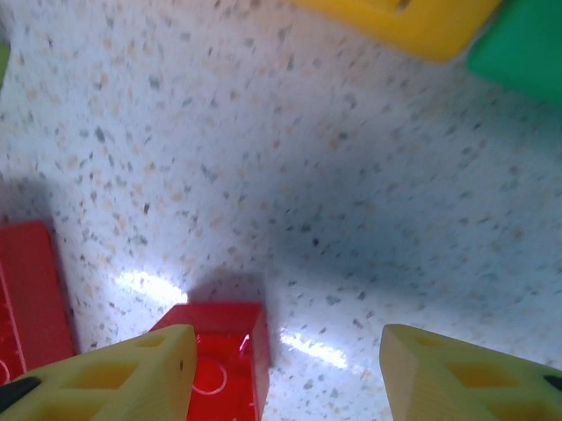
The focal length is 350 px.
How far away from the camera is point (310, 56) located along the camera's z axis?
10.5cm

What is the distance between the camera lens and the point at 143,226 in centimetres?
12.1

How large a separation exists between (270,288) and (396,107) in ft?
0.235

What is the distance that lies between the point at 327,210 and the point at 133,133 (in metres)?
0.070

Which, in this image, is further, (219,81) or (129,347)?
(219,81)

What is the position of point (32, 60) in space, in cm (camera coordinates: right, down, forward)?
(-8.5, -5.2, 11.6)

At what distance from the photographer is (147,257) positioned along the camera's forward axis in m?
0.123

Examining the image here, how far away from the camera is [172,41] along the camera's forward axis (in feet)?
0.357

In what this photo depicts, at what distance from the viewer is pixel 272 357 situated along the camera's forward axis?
0.124 meters

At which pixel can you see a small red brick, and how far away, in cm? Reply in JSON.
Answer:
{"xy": [224, 360], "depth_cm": 10.2}

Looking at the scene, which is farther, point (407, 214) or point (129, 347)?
point (407, 214)

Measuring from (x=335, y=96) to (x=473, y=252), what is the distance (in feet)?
0.216

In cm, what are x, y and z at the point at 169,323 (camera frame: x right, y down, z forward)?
(-3.5, 3.4, 10.7)

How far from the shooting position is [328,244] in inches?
4.50

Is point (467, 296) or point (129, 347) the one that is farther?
point (467, 296)

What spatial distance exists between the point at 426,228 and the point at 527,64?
5.5cm

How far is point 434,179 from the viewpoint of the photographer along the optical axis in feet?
0.349

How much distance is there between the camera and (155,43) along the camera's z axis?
0.360ft
